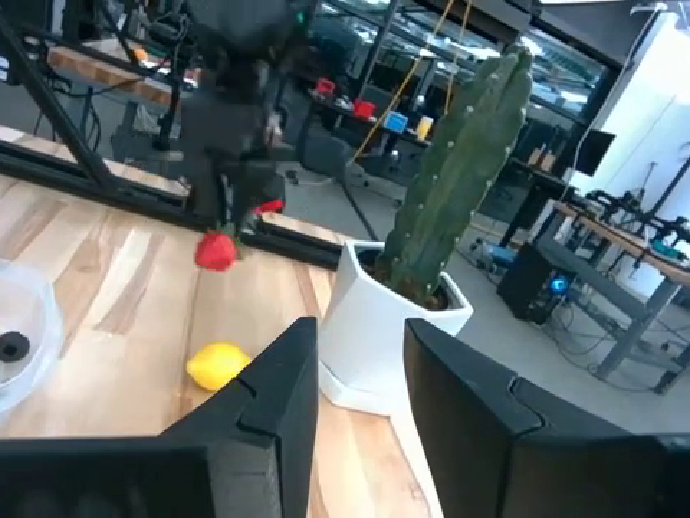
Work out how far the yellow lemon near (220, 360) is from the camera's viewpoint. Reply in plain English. 41.5cm, roughly.
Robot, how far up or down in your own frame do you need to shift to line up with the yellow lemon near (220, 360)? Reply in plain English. Should be 17.5cm down.
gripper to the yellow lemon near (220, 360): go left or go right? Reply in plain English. Left, no doubt.
